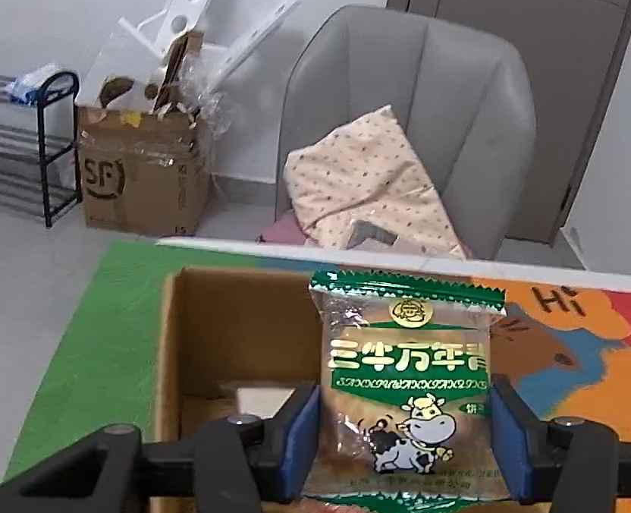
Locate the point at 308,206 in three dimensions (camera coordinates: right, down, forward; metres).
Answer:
(-0.014, -0.088, 1.006)

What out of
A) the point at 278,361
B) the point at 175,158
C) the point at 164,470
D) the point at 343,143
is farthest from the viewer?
the point at 175,158

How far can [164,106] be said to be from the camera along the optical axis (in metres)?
1.67

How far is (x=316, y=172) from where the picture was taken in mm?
1010

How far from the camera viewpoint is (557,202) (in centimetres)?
210.9

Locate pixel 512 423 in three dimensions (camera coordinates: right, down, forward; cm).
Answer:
(4.3, 3.8, 11.7)

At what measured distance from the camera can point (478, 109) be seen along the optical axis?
1027 millimetres

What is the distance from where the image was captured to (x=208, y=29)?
1.75 metres

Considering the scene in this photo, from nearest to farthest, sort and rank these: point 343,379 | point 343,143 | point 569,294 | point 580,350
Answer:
point 343,379, point 580,350, point 569,294, point 343,143

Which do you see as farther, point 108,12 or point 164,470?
point 108,12

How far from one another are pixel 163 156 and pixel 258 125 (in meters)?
0.42

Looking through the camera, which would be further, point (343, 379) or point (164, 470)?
point (343, 379)

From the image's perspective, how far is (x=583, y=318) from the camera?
0.51m

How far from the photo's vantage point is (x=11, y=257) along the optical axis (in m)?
1.68

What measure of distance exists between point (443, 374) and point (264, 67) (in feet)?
6.11

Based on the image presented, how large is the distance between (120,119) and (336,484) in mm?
1684

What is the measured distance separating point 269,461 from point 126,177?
1.76m

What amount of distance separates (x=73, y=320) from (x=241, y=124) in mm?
1641

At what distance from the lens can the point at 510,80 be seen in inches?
38.91

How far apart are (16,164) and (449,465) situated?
230.4 centimetres

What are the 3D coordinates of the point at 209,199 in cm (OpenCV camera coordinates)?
(-39.6, -20.8, 207.5)

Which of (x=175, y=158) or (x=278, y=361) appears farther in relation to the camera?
(x=175, y=158)

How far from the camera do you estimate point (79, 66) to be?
186.3 cm
